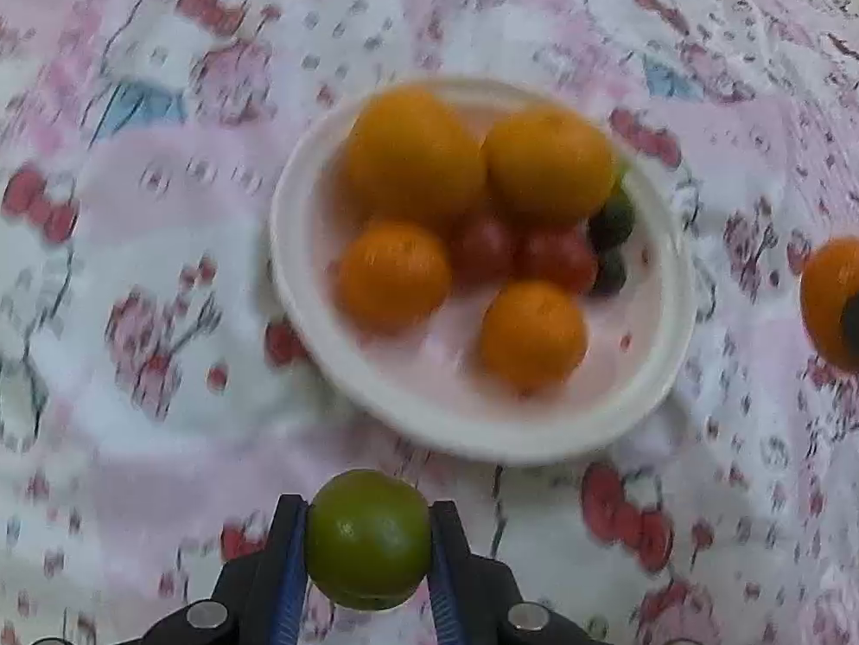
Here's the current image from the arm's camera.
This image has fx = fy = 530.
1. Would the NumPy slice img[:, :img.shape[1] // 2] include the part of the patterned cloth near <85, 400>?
yes
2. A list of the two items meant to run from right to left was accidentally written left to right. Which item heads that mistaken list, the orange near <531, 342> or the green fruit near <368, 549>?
the green fruit
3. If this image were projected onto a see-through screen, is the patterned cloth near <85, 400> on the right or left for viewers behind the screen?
right
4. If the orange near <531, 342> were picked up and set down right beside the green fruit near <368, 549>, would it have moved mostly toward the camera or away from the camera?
toward the camera
